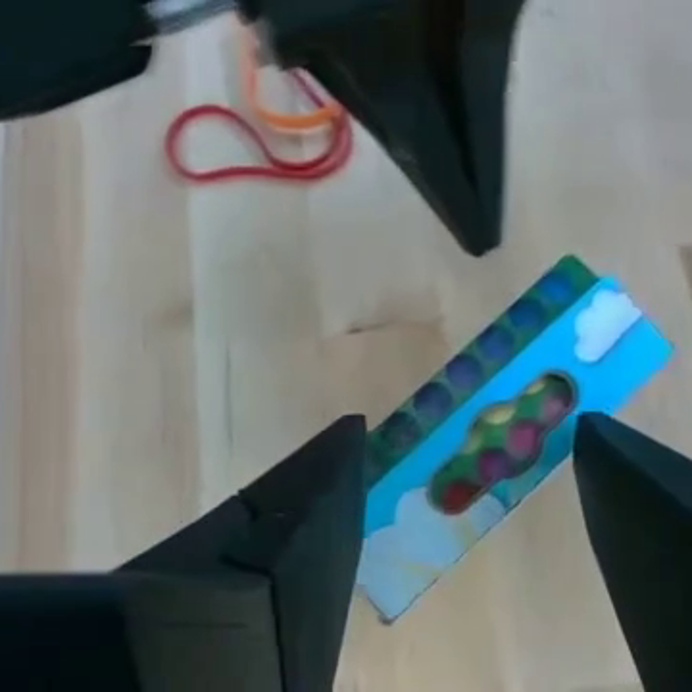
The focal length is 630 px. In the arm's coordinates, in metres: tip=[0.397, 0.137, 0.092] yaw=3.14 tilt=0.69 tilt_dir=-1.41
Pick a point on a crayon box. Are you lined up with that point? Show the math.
Crayon box: pixel (510, 433)
Where the gripper would land, going straight down: (487, 458)
Offset right in the image ≈ 0.005 m
Offset up in the image ≈ 0.004 m
Image right, in the arm's axes = (cos(yaw), sin(yaw)) = (cos(3.14), sin(3.14)) = (-1.000, 0.002)
Image up, in the arm's axes = (-sin(yaw), cos(yaw)) = (-0.002, -1.000)
Move = offset right × image right + offset up × image up = 0.005 × (-1.000, 0.002) + 0.004 × (-0.002, -1.000) = (-0.005, -0.004) m
New position = tip + move = (0.397, 0.137) + (-0.005, -0.004) = (0.392, 0.133) m
Distance to move = √((-0.005)² + (-0.004)²) = 0.006 m
Lined up (within 0.02 m)? 0.006 < 0.02, so yes
